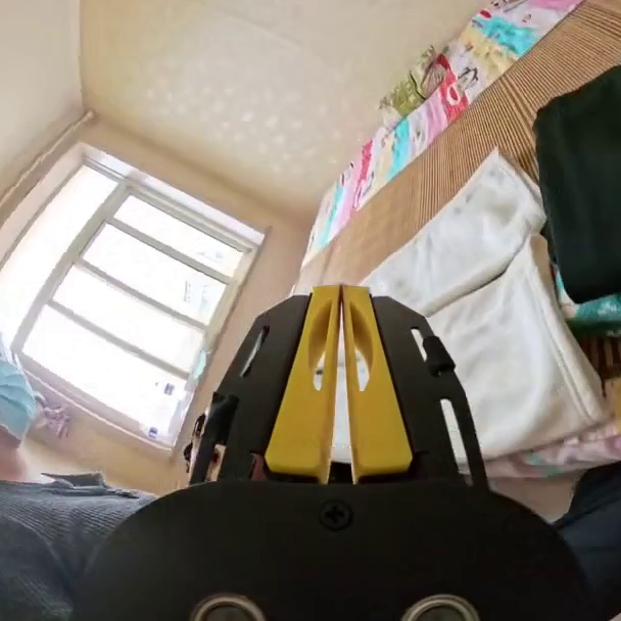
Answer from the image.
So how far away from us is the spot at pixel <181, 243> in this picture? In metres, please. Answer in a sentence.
The photo places the spot at pixel <181, 243> at a depth of 2.39 meters.

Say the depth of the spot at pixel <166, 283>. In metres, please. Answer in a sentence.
The camera sees the spot at pixel <166, 283> at a depth of 2.25 meters.

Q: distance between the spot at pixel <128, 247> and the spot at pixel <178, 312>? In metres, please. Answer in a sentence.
The distance of the spot at pixel <128, 247> from the spot at pixel <178, 312> is about 0.74 meters.

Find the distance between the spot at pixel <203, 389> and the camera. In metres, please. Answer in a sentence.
The range from the camera to the spot at pixel <203, 389> is 2.00 meters.

